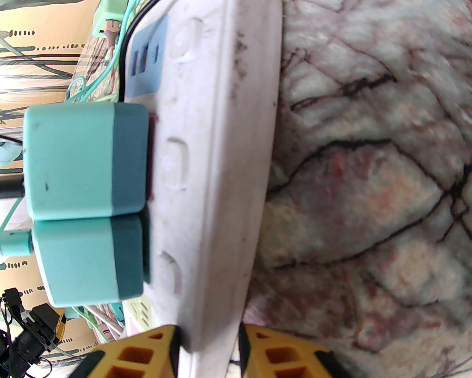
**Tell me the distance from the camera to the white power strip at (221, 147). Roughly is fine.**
About 3 in

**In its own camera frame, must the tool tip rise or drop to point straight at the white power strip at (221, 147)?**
Up

